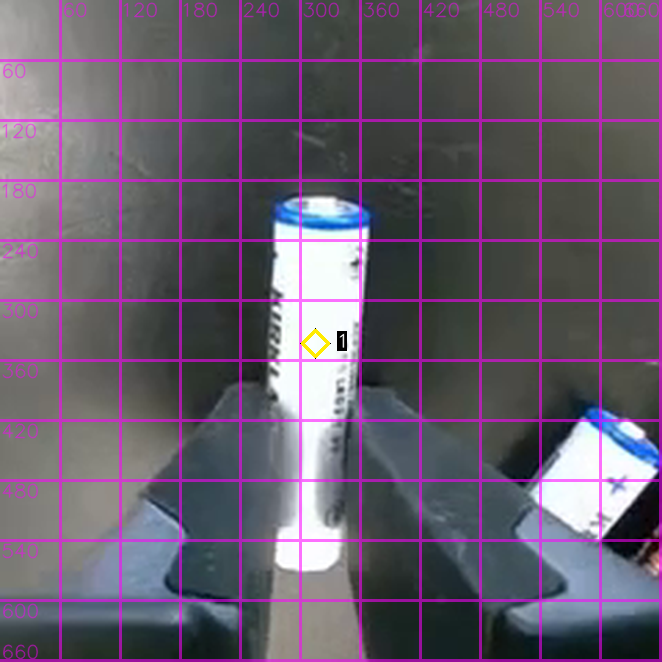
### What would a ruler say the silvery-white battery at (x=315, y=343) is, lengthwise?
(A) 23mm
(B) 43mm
(B)

